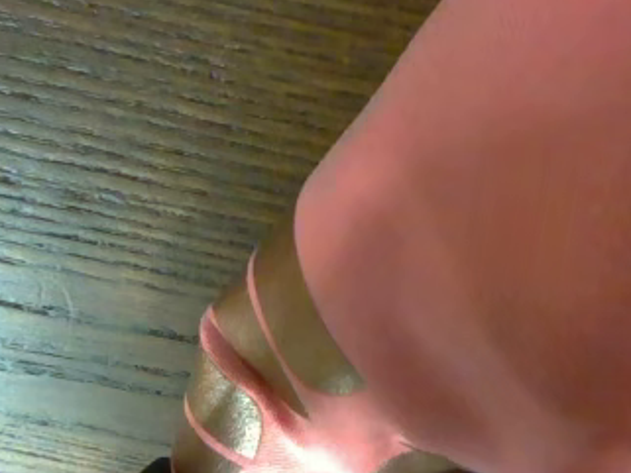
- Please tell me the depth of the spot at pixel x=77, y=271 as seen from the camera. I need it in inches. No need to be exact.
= 4
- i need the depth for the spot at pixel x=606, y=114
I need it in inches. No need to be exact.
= 3
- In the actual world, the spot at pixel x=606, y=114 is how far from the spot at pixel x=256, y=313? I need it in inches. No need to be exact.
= 2
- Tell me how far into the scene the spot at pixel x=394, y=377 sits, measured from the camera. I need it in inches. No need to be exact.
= 3
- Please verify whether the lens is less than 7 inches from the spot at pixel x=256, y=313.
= yes
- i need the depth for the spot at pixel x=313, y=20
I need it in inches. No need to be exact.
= 3
